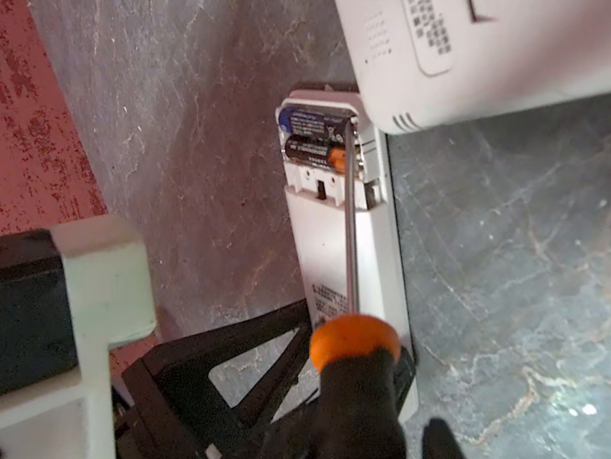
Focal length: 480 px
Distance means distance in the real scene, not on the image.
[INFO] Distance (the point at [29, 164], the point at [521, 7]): 691 mm
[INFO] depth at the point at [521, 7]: 93 mm
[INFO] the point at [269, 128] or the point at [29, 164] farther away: the point at [29, 164]
